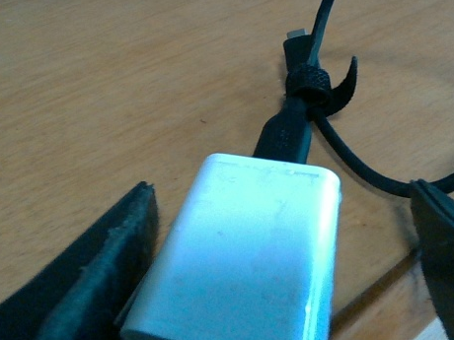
Q: Which way, and how far, should the hand shift sideways to be centered on the charger at pixel (245,258)? Reply in plain English.
A: Roughly 0.8 cm to the left for the charger at pixel (245,258).
